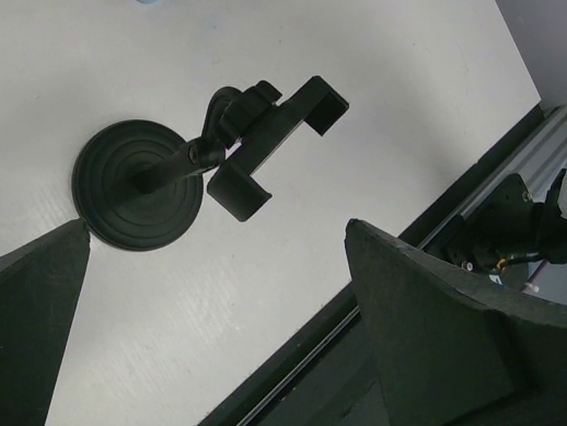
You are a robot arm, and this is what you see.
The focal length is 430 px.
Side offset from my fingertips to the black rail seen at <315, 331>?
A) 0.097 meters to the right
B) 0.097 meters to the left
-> A) 0.097 meters to the right
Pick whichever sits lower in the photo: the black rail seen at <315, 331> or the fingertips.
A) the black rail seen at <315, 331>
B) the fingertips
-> A) the black rail seen at <315, 331>
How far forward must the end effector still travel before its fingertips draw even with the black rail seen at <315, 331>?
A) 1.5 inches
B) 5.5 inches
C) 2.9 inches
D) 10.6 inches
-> C) 2.9 inches
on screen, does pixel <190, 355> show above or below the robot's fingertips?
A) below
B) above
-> A) below
